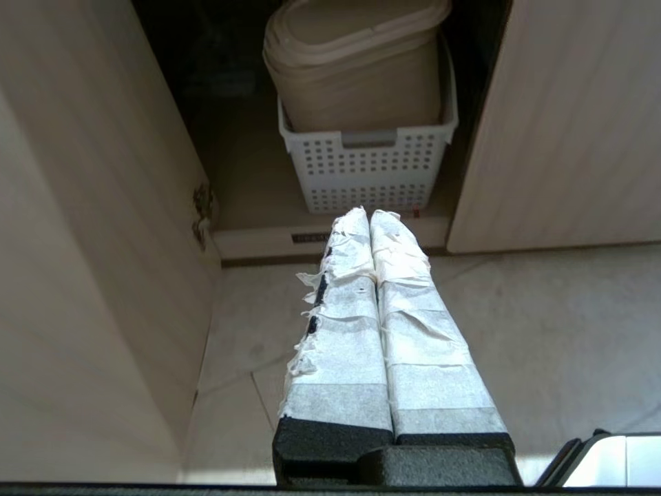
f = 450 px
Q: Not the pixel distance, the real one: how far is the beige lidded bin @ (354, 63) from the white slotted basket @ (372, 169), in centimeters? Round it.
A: 17 cm
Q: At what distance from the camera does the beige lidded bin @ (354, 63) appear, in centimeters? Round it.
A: 57 cm
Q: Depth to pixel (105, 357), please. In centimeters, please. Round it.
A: 45 cm
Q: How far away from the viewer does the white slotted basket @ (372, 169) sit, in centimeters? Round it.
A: 70 cm
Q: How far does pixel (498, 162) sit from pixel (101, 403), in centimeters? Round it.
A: 54 cm
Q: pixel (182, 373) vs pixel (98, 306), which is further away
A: pixel (182, 373)
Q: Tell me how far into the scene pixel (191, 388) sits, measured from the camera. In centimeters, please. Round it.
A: 66 cm
